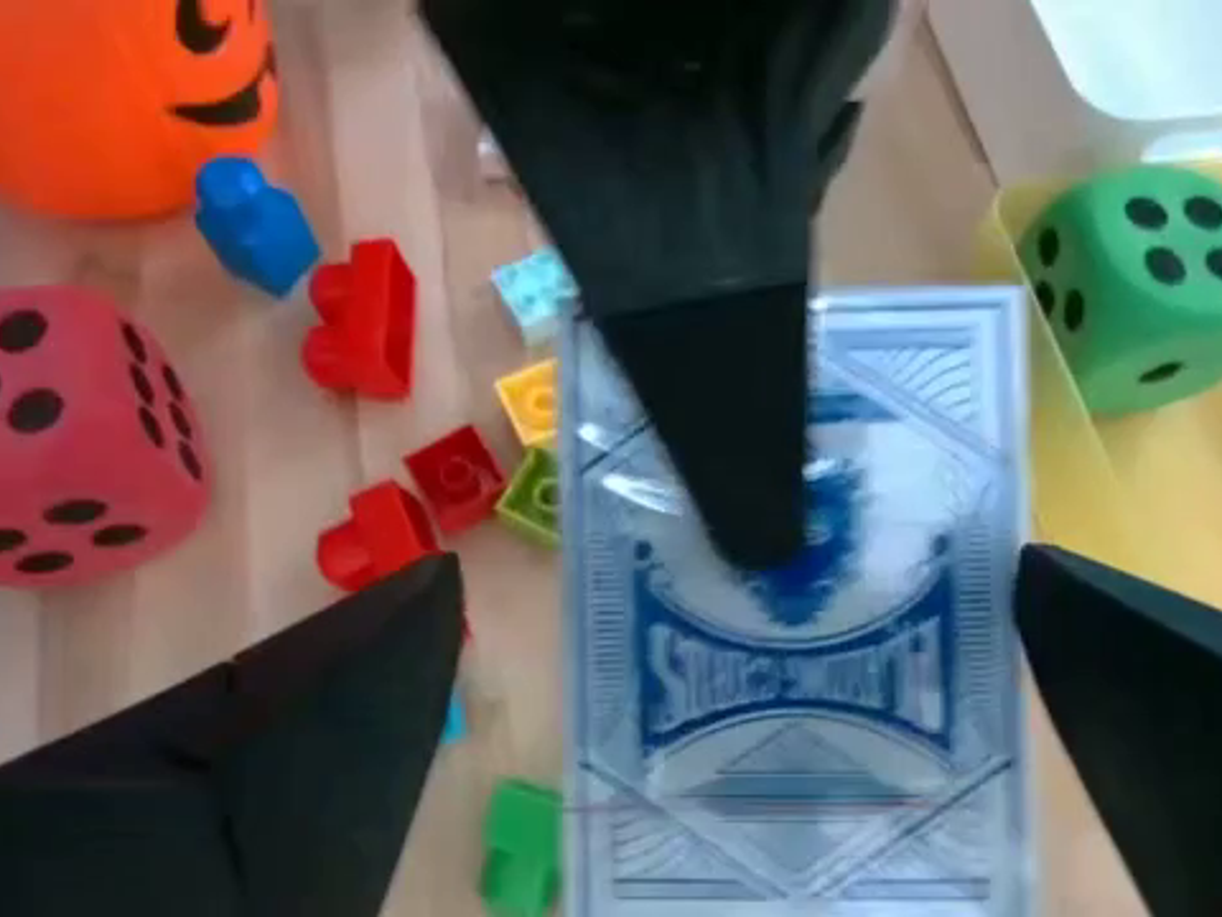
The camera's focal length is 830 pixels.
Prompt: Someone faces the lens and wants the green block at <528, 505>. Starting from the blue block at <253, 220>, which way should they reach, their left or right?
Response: Left.

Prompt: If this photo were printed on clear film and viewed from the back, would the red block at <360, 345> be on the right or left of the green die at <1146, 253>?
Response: Right.

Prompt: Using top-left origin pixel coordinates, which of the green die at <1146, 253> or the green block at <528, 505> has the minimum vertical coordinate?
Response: The green die.

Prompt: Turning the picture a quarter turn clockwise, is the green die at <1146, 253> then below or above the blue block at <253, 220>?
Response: Below.

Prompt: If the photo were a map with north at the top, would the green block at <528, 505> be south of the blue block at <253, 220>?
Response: Yes.

